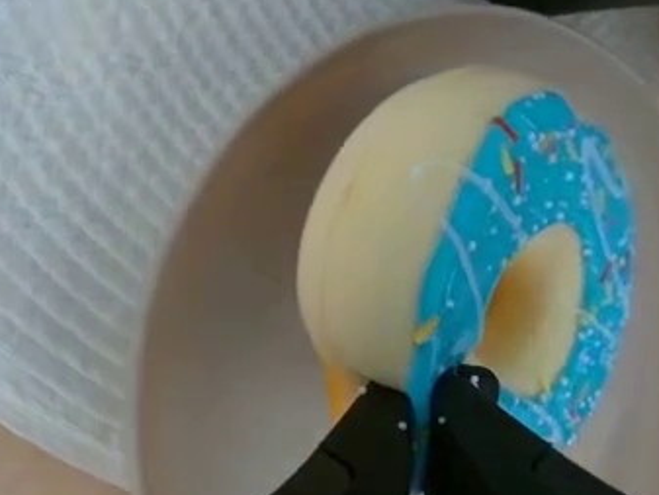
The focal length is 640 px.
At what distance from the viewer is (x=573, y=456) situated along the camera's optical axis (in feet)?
0.654

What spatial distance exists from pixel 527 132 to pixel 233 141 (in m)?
0.059

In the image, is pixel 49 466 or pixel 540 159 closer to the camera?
pixel 540 159

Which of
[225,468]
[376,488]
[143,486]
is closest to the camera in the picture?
[376,488]

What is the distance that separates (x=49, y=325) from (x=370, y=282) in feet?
0.248

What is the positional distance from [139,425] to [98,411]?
0.057ft

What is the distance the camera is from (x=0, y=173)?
128 mm

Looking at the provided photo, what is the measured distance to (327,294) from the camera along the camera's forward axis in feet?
0.322

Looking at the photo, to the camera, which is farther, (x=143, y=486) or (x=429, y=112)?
(x=143, y=486)

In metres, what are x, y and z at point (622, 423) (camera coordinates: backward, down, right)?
(-0.206, 0.059, 0.099)

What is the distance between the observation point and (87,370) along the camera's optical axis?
0.134m

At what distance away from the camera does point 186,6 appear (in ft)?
0.470

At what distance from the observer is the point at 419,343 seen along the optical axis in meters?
0.091

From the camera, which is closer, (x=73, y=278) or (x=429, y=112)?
(x=429, y=112)

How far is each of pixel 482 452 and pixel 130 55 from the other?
0.363 feet

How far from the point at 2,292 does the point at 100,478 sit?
45mm

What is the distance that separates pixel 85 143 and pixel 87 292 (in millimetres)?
31

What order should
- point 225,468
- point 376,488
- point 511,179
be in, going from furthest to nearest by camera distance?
point 225,468, point 511,179, point 376,488

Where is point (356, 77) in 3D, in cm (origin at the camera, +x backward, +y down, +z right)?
(-14.8, -3.9, 0.6)

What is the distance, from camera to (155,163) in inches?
5.59

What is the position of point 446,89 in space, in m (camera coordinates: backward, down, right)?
(-0.108, -0.027, 0.020)

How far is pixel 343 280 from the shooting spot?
9.6 cm

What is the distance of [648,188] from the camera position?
194 millimetres
